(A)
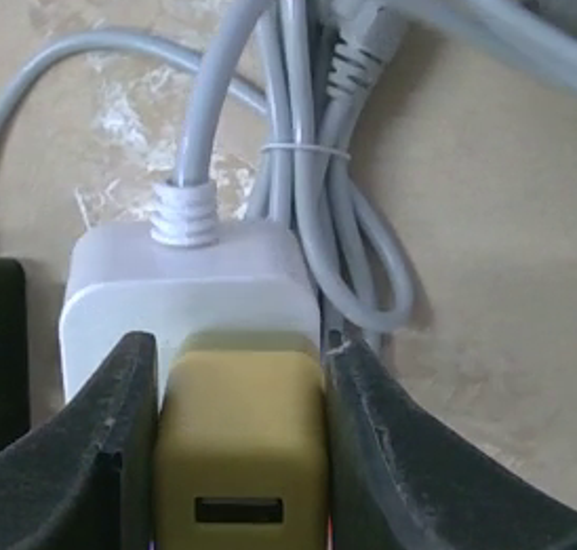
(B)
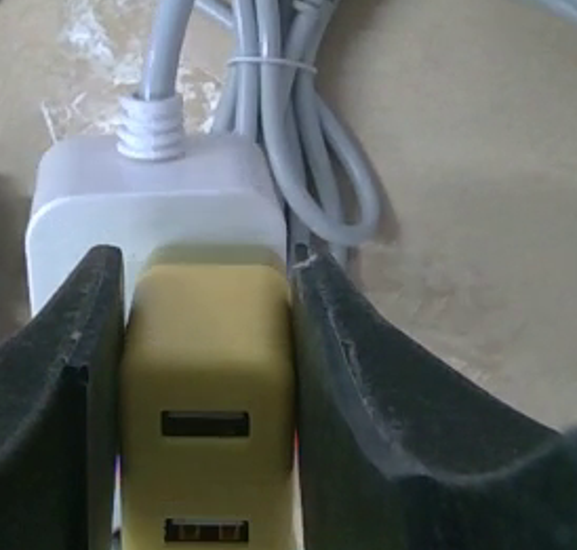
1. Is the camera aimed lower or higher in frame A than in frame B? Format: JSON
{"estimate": "higher"}
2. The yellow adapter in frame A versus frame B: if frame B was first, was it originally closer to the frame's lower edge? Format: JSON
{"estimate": "no"}
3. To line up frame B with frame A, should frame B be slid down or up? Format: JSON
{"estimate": "down"}
